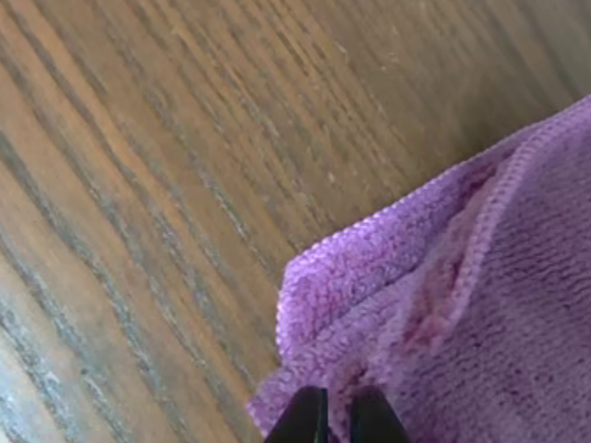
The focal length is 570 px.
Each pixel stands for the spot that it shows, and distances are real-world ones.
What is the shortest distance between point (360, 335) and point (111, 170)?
0.074 meters

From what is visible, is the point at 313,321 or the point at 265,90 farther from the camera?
the point at 265,90

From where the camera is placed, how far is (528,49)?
0.174 m

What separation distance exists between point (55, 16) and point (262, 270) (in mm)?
85

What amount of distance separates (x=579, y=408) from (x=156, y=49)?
0.459ft

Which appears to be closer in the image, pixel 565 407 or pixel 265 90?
pixel 565 407

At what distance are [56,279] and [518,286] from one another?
111 millimetres

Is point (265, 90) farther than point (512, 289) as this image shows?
Yes

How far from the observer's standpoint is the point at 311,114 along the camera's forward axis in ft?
0.518

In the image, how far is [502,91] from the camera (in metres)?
0.170

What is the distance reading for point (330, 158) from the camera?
0.515 ft

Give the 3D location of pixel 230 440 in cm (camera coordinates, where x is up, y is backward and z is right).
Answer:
(-5.4, -14.1, -1.6)

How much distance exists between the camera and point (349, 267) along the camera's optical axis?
138 mm

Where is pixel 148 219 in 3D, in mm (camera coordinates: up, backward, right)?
(0, -146, -37)

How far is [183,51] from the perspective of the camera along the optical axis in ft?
0.506

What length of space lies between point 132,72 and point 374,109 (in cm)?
6.6

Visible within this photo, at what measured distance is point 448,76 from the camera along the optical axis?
0.549 ft

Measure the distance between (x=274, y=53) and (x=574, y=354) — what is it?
4.37 inches

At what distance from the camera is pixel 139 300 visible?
143mm

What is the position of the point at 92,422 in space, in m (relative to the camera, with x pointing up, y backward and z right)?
(-0.047, -0.137, -0.047)

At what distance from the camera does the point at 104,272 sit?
0.467 feet
